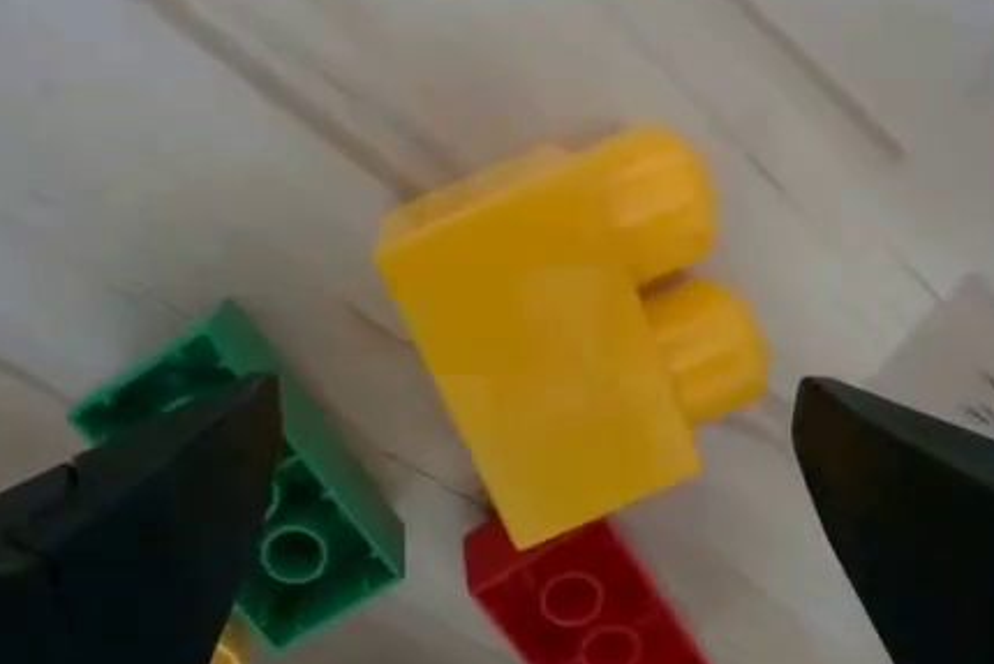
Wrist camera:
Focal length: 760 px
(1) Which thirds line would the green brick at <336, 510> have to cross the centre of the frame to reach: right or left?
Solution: right
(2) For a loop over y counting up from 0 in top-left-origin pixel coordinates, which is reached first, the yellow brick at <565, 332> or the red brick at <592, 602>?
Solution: the yellow brick
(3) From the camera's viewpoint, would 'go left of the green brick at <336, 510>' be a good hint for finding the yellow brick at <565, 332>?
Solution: no
